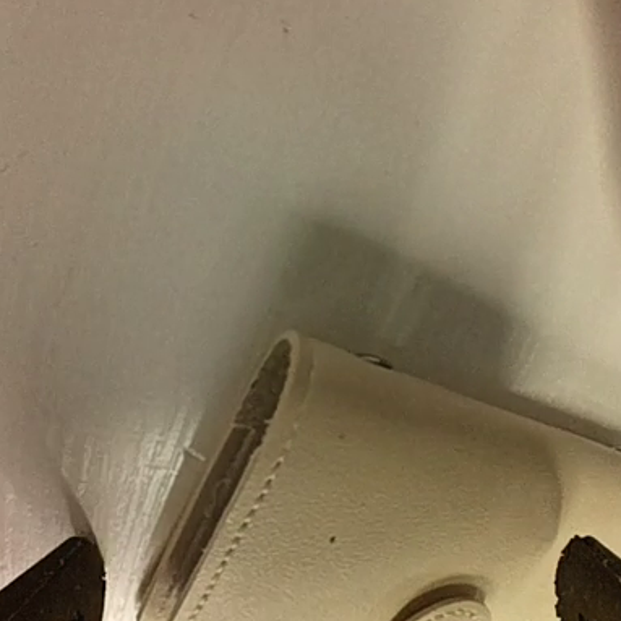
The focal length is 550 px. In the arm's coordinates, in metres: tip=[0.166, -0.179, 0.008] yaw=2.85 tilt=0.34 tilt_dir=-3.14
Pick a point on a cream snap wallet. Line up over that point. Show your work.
Cream snap wallet: pixel (383, 561)
Spot straight below the gripper: (338, 570)
Error right in the picture: about 0.007 m
Error up in the picture: about 0.005 m
Picture right, in the arm's axes = (cos(yaw), sin(yaw)) = (cos(2.85), sin(2.85)) = (-0.958, 0.287)
Picture up, in the arm's axes = (-sin(yaw), cos(yaw)) = (-0.287, -0.958)
Move = error right * picture right + error up * picture up = 0.007 * (-0.958, 0.287) + 0.005 * (-0.287, -0.958) = (-0.008, -0.003) m
Target = tip + move = (0.166, -0.179) + (-0.008, -0.003) = (0.158, -0.182) m
Distance to move = sqrt((-0.008)^2 + (-0.003)^2) = 0.009 m
Lined up before moving (within 0.02 m)? 0.009 < 0.02, so yes
